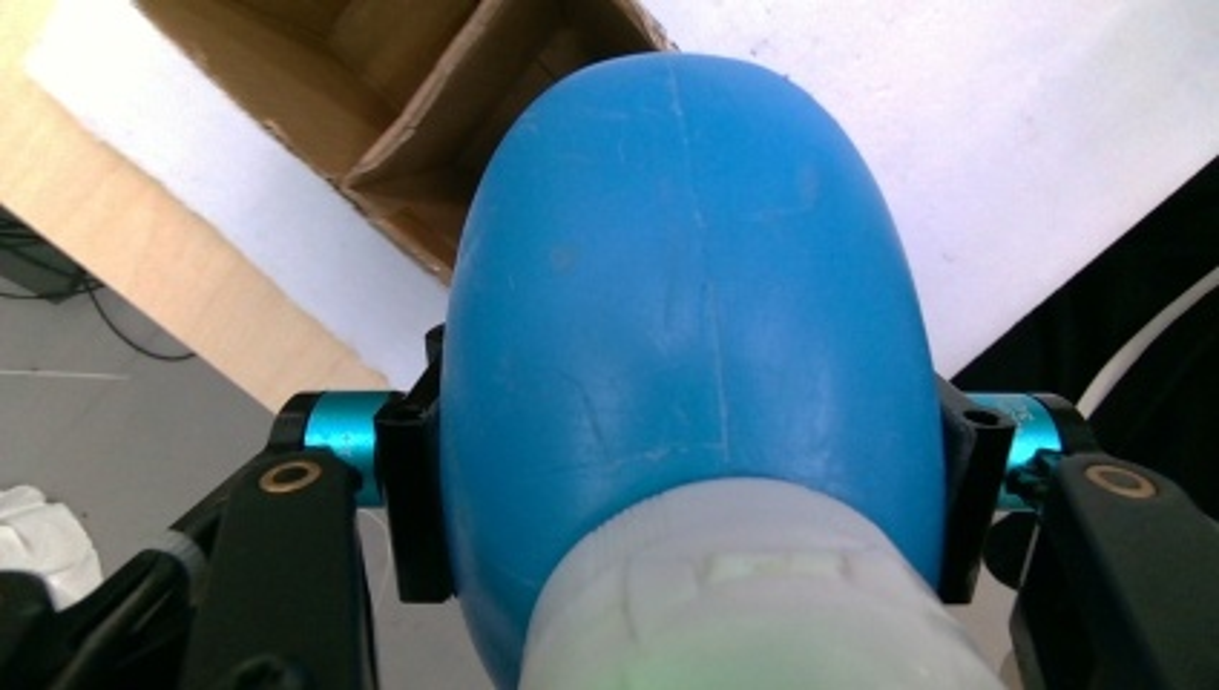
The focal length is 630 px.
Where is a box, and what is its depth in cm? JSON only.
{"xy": [386, 84], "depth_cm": 33.3}
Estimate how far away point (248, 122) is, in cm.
34.6
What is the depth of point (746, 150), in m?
0.079
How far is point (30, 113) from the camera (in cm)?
35.0
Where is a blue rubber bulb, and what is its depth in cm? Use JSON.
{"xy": [688, 337], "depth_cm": 7.0}
